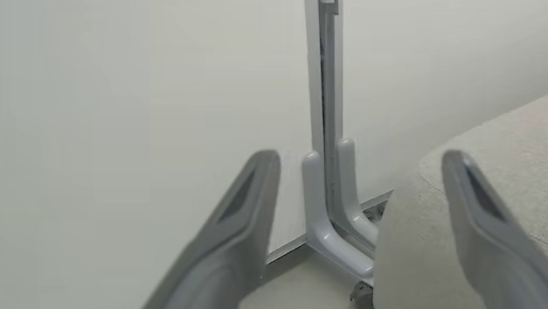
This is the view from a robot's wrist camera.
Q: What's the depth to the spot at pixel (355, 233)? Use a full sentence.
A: The spot at pixel (355, 233) lies at roughly 83.3 centimetres from the camera.
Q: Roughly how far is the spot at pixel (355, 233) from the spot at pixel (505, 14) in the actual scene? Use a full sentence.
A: The distance of the spot at pixel (355, 233) from the spot at pixel (505, 14) is about 65.2 centimetres.
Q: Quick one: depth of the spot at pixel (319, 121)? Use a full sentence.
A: The spot at pixel (319, 121) appears at a camera distance of 75.0 centimetres.
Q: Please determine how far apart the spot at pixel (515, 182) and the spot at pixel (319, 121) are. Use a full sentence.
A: The 3D distance between the spot at pixel (515, 182) and the spot at pixel (319, 121) comes to 39.7 centimetres.
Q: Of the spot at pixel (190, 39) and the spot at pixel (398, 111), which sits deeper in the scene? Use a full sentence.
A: Of the spot at pixel (190, 39) and the spot at pixel (398, 111), the one sitting further away is the spot at pixel (398, 111).
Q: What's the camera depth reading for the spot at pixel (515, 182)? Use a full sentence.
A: The spot at pixel (515, 182) has a depth from the camera of 40.0 centimetres.
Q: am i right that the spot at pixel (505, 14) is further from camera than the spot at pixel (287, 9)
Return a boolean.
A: True
